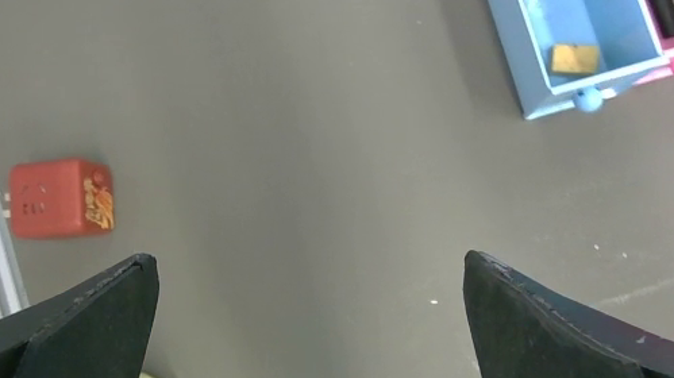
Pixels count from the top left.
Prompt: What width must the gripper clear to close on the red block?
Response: About 7.3 centimeters

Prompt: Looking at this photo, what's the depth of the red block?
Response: About 38.6 centimeters

